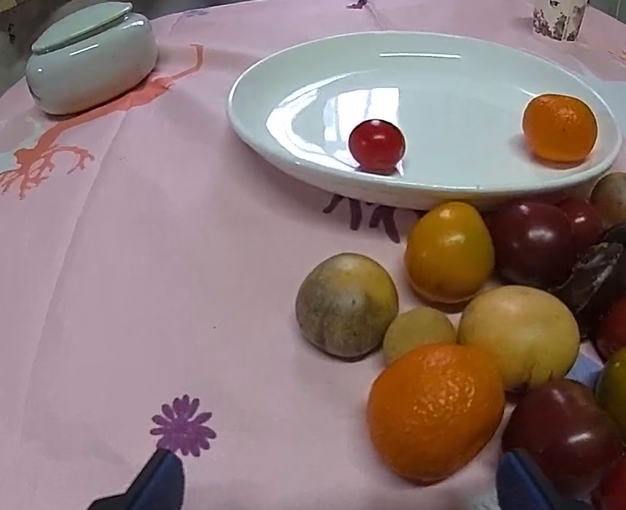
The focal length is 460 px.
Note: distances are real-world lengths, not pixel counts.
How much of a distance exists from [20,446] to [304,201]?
186mm

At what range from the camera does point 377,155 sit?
0.238 meters

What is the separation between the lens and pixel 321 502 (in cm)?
13.5

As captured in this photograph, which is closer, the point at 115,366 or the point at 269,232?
the point at 115,366

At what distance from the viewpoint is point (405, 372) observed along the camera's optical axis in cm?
12.6

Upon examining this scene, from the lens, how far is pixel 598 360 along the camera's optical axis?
0.526 ft

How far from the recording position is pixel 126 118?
0.350 meters

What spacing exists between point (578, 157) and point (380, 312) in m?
0.166

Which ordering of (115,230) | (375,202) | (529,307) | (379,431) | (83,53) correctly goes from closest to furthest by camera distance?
(379,431)
(529,307)
(375,202)
(115,230)
(83,53)

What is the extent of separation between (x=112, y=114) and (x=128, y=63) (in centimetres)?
6.4

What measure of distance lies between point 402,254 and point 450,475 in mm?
106

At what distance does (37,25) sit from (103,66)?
32.01 inches

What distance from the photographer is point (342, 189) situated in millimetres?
212

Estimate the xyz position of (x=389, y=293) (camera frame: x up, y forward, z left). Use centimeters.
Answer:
(-1.4, 17.3, -2.9)

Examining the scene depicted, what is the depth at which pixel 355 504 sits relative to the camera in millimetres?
133

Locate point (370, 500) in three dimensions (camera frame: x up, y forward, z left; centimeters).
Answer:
(-8.0, 13.4, -1.8)

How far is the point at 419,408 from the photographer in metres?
0.118

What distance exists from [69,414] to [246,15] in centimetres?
51.7

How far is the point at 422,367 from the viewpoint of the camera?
0.126 meters

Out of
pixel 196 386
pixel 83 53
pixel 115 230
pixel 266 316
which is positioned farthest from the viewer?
pixel 83 53

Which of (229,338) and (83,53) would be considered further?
(83,53)

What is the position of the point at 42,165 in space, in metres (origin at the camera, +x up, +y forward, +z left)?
(0.078, 0.313, 0.212)
